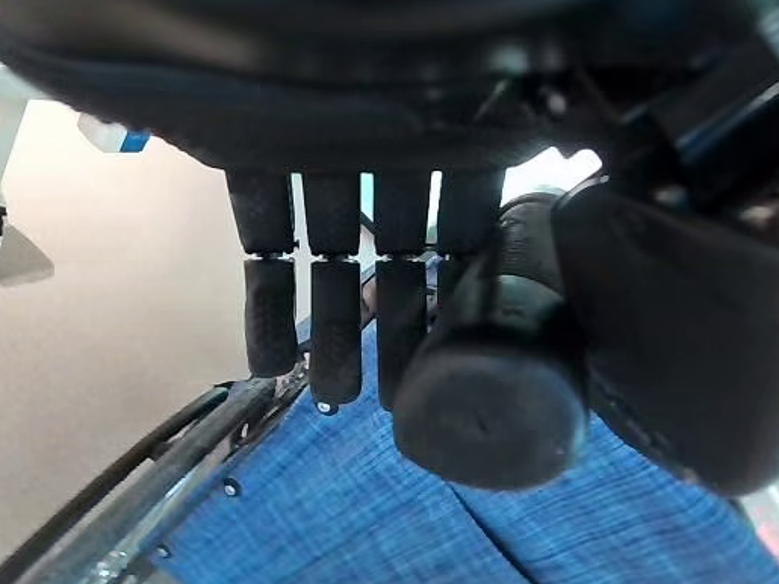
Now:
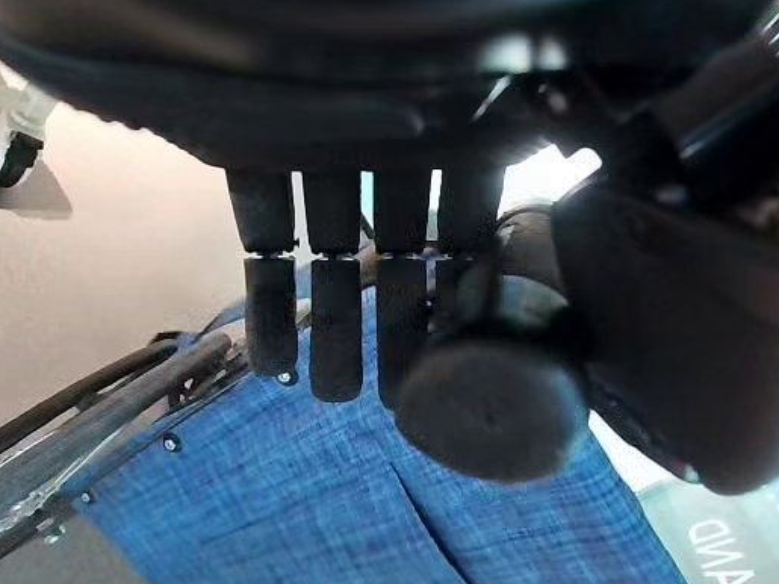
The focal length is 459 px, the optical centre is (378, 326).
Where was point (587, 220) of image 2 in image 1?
on the gripper
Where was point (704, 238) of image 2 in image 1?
on the gripper
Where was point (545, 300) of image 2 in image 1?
on the gripper
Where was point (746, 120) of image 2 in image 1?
on the gripper
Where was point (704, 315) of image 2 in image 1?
on the gripper
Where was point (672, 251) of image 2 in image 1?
on the gripper
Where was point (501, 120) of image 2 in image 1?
on the gripper
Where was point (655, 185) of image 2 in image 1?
on the gripper
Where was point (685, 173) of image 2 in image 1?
on the gripper
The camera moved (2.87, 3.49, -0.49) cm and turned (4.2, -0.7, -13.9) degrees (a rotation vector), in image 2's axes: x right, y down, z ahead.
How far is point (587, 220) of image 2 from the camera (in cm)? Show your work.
Match in image 1: it moves with the camera, so can't triangulate
Depth ~ 5.2 cm
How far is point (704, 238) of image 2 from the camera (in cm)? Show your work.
Match in image 1: it moves with the camera, so can't triangulate
Depth ~ 4.2 cm
